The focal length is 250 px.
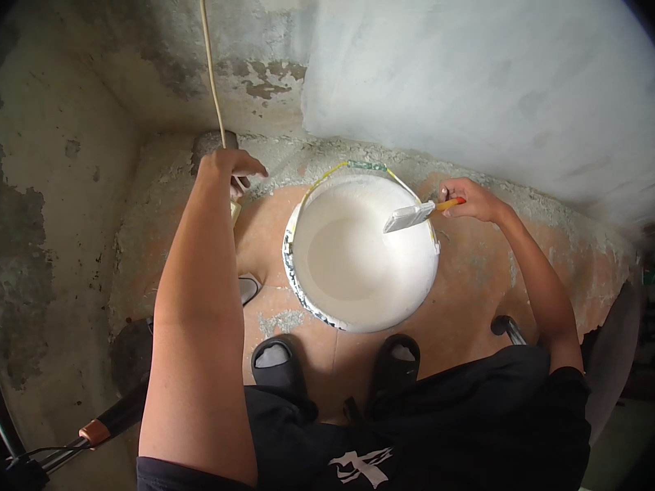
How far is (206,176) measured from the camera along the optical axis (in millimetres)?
277

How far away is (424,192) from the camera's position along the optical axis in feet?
2.294

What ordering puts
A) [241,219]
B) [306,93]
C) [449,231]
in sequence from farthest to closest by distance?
[449,231], [241,219], [306,93]

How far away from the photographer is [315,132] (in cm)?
63.8

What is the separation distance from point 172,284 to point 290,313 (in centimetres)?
45.8

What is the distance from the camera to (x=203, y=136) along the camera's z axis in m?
0.607

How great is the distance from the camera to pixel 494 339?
661mm

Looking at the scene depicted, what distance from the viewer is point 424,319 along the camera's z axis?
2.124ft

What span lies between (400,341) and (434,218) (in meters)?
0.360

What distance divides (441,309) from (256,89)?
0.746 meters

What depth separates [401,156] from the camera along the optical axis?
0.708 metres

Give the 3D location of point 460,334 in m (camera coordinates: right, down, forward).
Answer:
(0.405, 0.271, 0.654)

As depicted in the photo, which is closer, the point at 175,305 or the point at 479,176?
the point at 175,305

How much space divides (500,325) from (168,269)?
2.829 ft

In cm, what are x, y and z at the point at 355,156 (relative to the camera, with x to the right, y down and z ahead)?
(8.0, -25.4, 68.8)

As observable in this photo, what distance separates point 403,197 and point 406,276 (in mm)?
171

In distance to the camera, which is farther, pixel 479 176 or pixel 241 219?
pixel 479 176

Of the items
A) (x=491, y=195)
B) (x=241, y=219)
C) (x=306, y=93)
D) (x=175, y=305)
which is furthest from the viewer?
(x=241, y=219)

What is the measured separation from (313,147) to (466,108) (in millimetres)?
425

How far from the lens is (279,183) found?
2.130 ft

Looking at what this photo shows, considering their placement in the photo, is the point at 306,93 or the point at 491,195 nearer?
the point at 491,195

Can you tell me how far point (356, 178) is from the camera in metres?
0.463

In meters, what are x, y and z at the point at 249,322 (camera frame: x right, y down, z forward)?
(-0.194, 0.194, 0.588)
